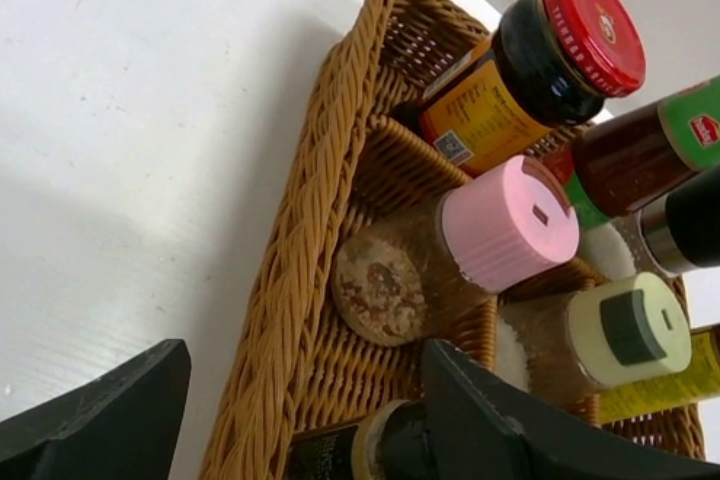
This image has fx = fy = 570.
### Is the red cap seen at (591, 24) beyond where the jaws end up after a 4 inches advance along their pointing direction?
Yes

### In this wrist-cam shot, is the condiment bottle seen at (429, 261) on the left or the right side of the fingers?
Right

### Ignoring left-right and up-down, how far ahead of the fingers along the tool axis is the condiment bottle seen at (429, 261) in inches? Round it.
About 3 inches

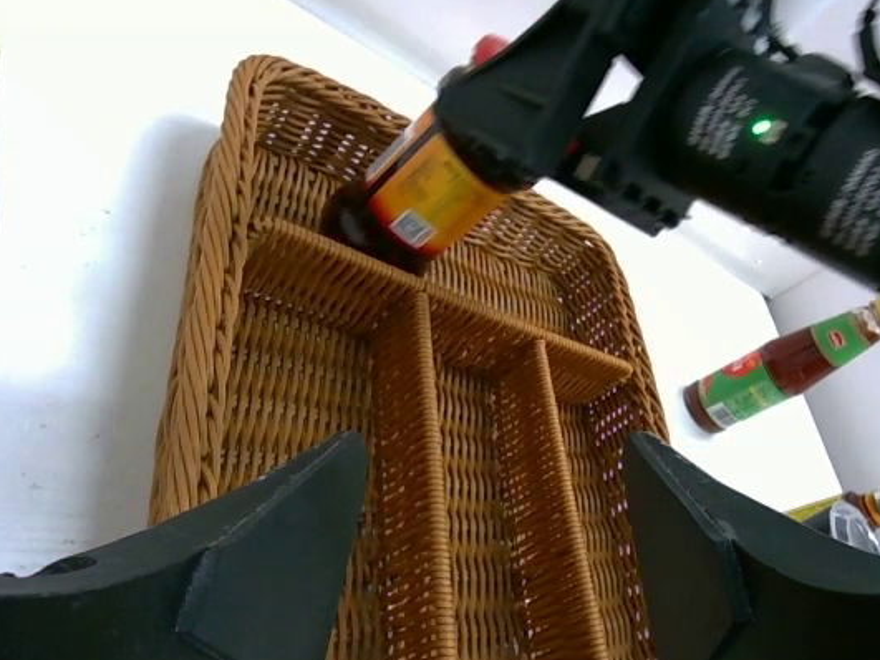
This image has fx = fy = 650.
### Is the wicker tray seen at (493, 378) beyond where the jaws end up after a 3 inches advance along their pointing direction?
Yes

